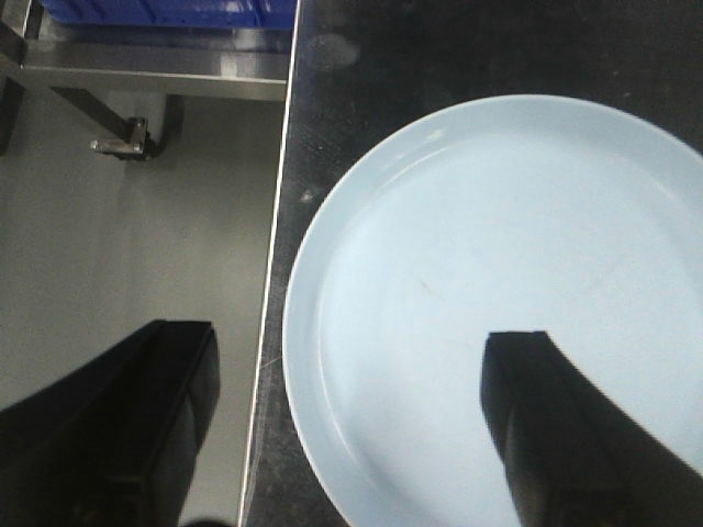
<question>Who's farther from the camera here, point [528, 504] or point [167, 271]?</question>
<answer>point [167, 271]</answer>
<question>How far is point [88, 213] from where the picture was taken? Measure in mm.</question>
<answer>1134 millimetres</answer>
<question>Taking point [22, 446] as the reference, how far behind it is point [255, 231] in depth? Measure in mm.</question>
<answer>1028 millimetres</answer>
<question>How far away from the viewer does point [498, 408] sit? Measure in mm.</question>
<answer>101 millimetres</answer>
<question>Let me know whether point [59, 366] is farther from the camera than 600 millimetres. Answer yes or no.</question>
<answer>yes</answer>
